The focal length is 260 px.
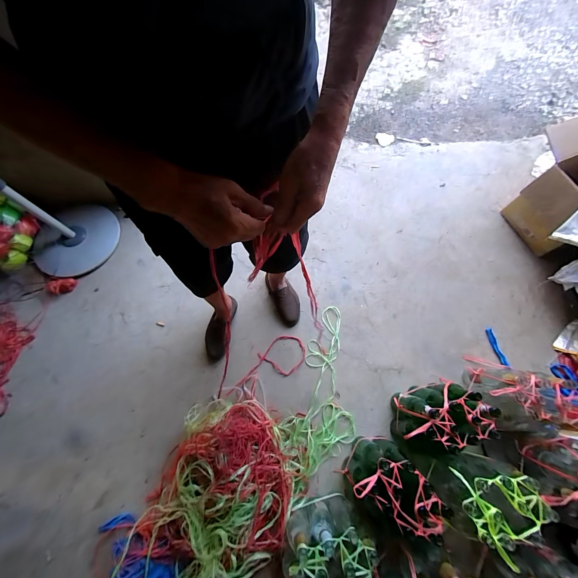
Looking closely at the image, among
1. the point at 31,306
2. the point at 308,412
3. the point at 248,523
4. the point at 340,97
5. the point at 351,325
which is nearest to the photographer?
the point at 340,97

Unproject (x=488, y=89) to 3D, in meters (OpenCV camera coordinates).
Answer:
(1.495, -1.492, 1.952)

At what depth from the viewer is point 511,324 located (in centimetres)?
122.7

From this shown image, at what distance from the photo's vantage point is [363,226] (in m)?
1.372

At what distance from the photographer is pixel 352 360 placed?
112.2 cm

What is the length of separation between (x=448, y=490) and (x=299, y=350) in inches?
26.65

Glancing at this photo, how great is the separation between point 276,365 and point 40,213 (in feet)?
4.083

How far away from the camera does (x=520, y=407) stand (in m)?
0.872

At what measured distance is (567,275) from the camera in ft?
3.624

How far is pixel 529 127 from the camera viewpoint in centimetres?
177.4

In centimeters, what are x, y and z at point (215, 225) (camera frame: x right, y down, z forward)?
(-9.0, -7.7, 31.8)

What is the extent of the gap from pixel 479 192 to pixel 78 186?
87.26 inches

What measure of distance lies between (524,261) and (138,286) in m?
1.932

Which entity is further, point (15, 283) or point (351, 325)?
point (15, 283)

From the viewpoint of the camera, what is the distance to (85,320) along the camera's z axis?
1.250 m

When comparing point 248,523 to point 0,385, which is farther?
point 0,385

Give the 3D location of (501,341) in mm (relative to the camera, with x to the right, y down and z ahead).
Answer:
(958, 238, 1178)

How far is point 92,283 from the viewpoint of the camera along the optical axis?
130.5 cm

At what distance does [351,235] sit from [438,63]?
1888 mm

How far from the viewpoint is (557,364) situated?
115.1 centimetres

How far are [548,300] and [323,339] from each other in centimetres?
109.8

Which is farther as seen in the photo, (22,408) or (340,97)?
(22,408)

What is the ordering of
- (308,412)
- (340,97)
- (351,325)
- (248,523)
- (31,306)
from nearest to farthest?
(340,97) < (248,523) < (308,412) < (351,325) < (31,306)
